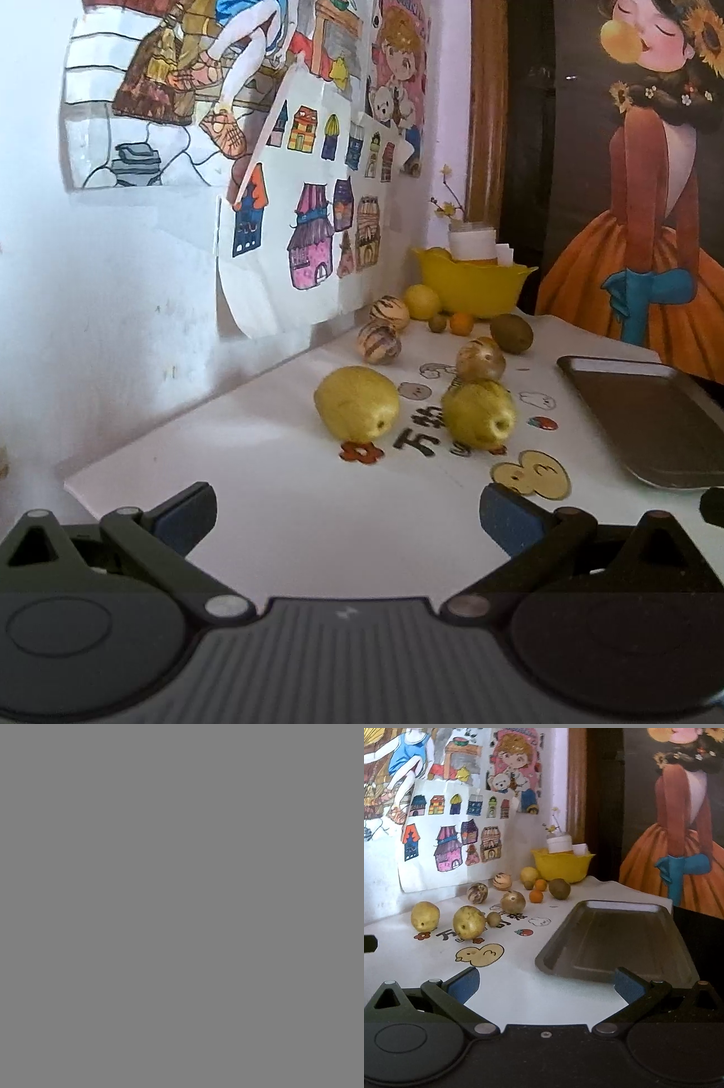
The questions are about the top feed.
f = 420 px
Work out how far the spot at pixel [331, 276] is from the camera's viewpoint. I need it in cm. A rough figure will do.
Roughly 46 centimeters
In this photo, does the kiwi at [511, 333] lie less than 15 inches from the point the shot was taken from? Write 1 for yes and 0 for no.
0
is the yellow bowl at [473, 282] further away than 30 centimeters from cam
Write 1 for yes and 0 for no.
1
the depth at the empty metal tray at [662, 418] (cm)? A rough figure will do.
Roughly 36 centimeters
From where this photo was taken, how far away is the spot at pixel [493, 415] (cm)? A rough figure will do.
Roughly 27 centimeters
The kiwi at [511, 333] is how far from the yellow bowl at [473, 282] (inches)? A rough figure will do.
Roughly 5 inches
